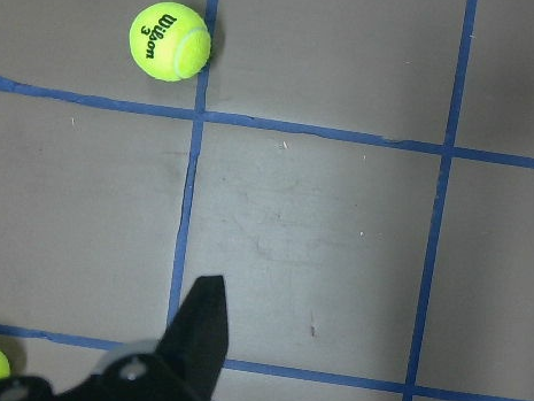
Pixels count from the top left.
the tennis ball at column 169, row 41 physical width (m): 0.066
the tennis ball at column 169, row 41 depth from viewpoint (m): 0.437
